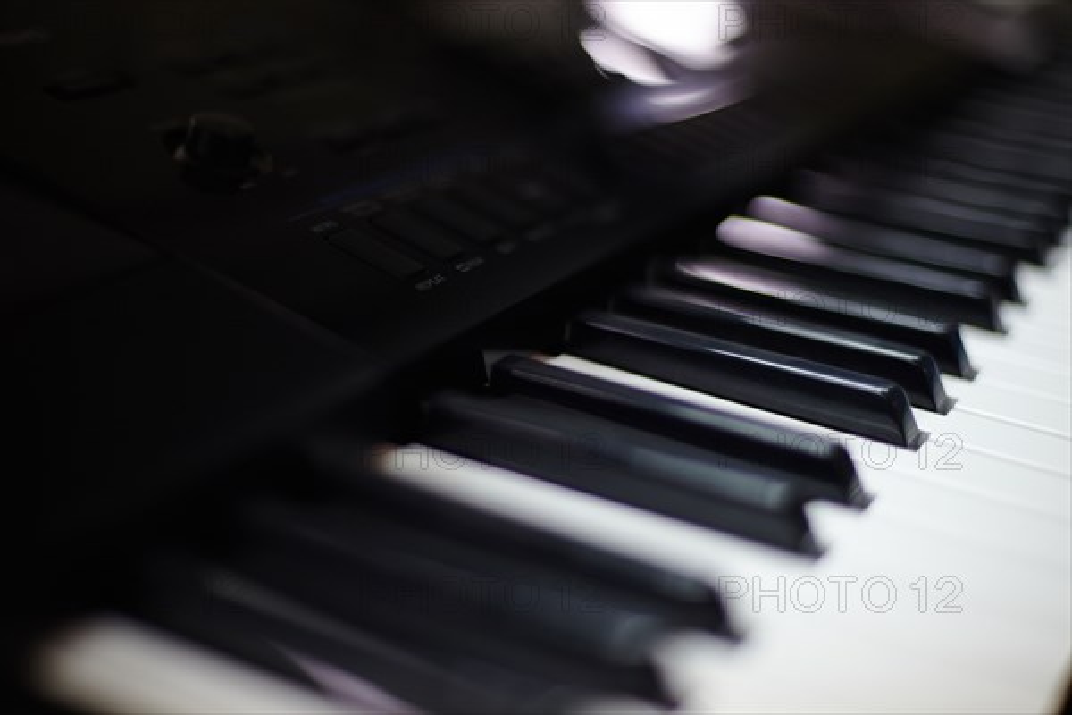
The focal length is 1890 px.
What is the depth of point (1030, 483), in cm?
41.8
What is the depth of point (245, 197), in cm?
41.5
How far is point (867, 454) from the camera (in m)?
0.417
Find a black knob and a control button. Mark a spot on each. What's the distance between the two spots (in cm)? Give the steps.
Black knob: at (220, 152), depth: about 41.1 cm
Control button: at (376, 252), depth: about 41.6 cm
Offset across the image: about 4.0 cm
Depth offset = 41.6 - 41.1 = 0.5 cm
Total distance = sqrt(offset across the image^2 + depth offset^2) = sqrt(4.0^2 + 0.5^2) = 4.0 cm
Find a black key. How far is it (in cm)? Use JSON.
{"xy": [454, 597], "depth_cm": 32.0}
